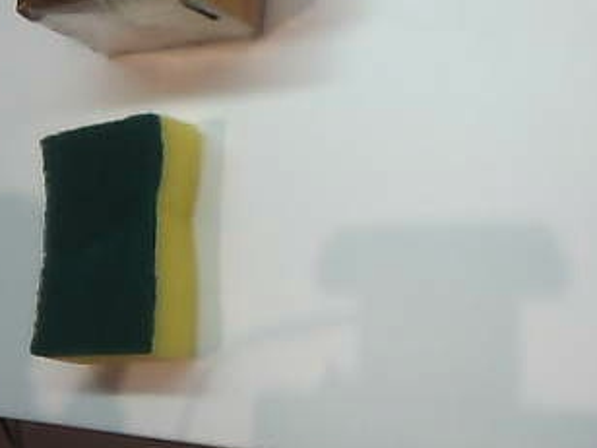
If I'm looking through this camera, how far away is the sponge at (x=121, y=241)? Measure in millimetres. Tell me briefly.
Answer: Close to 380 mm.
Can you tell me which is farther away, point (x=115, y=301) or point (x=520, y=379)? Answer in a sentence.
Answer: Point (x=115, y=301) is further.
What depth does the camera see point (x=274, y=235) at? Measure in millimetres. Tell me briefly.
Answer: 368 mm from the camera.
How far does the sponge at (x=121, y=241) sit from point (x=471, y=216)? Measure in millimetres. Tell me briefly.
Answer: Around 152 mm.
So how far is point (x=520, y=379) from point (x=582, y=169)? Measure in millimetres. Tell me briefly.
Answer: About 75 mm apart.
what is distance of point (x=345, y=330) to the camera
Measure in millimetres. Tell me briefly.
Answer: Approximately 341 mm.
Based on this photo, what's the distance between point (x=502, y=204) and point (x=115, y=301)? Measure in millimetres. Tell me briefly.
Answer: Roughly 167 mm.
